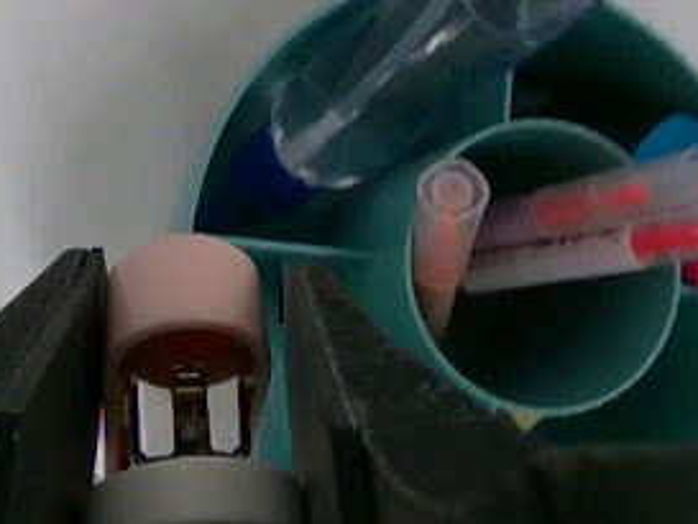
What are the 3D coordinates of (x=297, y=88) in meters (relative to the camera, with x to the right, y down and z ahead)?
(-0.012, -0.042, 0.240)

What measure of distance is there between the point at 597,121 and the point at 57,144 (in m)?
0.160

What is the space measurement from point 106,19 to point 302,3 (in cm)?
6.6

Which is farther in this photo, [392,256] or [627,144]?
[627,144]

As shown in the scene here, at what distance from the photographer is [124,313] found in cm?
12.6

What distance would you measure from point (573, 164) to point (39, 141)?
0.166 m

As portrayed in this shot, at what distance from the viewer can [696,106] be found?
0.255 m

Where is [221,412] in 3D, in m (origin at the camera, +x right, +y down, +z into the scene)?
(-0.017, 0.019, 0.131)

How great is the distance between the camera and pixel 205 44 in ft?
1.043

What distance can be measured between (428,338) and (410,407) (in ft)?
0.421

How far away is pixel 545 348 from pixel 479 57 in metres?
0.075

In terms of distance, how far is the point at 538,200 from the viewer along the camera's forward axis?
0.231 m

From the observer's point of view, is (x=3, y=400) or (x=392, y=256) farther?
(x=392, y=256)

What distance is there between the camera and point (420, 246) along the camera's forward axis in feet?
0.687

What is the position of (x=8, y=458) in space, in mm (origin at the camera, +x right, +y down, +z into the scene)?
(-25, 15, 74)

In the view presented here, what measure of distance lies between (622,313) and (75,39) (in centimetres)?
18.4

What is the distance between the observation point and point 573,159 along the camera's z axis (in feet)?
0.743

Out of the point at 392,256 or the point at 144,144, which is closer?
the point at 392,256

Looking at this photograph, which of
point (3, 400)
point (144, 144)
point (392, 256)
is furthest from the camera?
point (144, 144)

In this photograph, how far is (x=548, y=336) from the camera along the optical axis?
25.5 cm

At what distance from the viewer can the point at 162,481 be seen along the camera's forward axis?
11.0 centimetres

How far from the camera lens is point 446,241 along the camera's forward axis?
20.5 centimetres

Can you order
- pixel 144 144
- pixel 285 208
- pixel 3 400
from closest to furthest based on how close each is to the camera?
pixel 3 400 → pixel 285 208 → pixel 144 144
